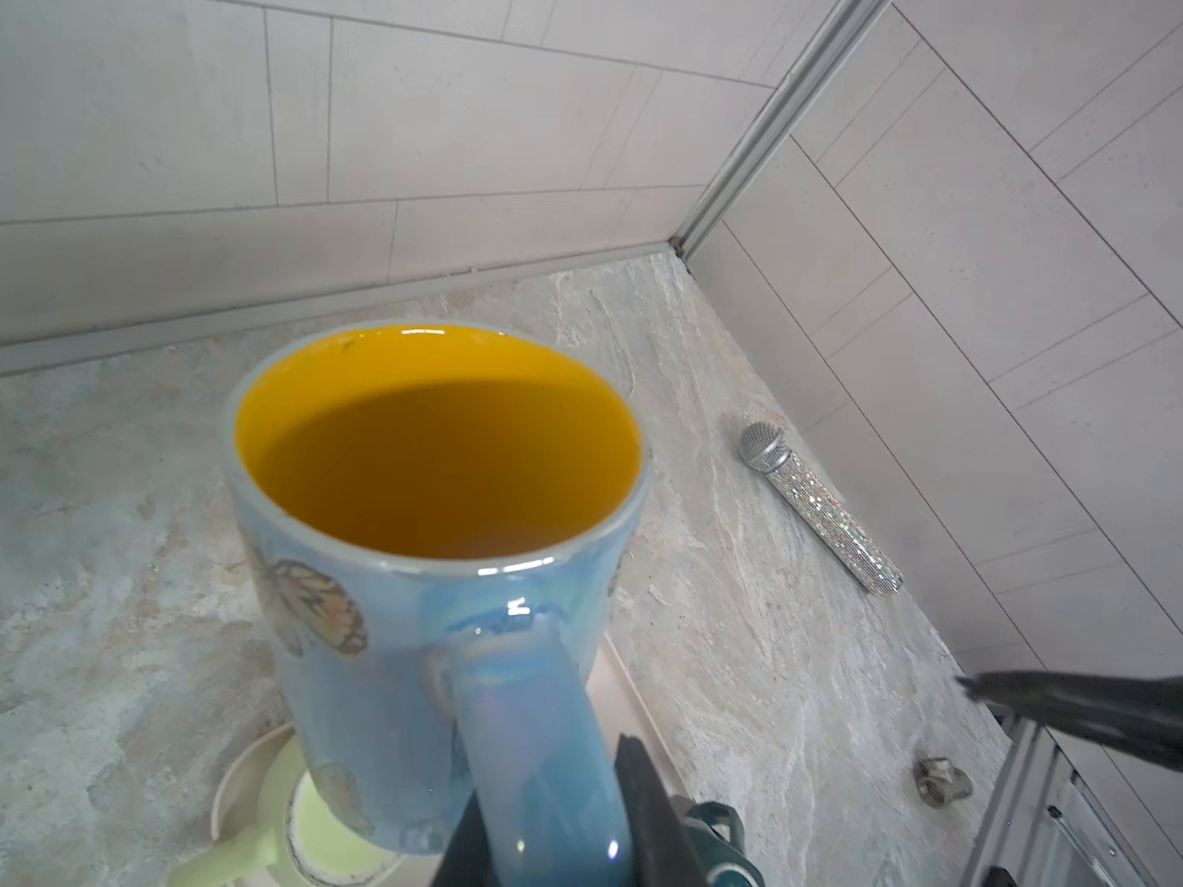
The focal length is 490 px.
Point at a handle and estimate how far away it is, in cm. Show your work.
Position in the image: (546, 783)
Opposite edges: (473, 776), (603, 743)
Span in the image = sqrt((603 - 473)^2 + (776 - 743)^2) = 134 px
True span ≈ 1.8 cm
Depth = focal length * true span / span in the image = 490 * 1.8 / 134 = 6.6 cm
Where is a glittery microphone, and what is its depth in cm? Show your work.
Position in the image: (767, 454)
Opposite edges: (746, 428), (899, 588)
Span in the image = sqrt((899 - 746)^2 + (588 - 428)^2) = 221 px
True span ≈ 24.0 cm
Depth = focal length * true span / span in the image = 490 * 24.0 / 221 = 53.2 cm
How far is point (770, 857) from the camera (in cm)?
39.8
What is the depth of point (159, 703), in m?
0.284
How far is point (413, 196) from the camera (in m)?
0.435
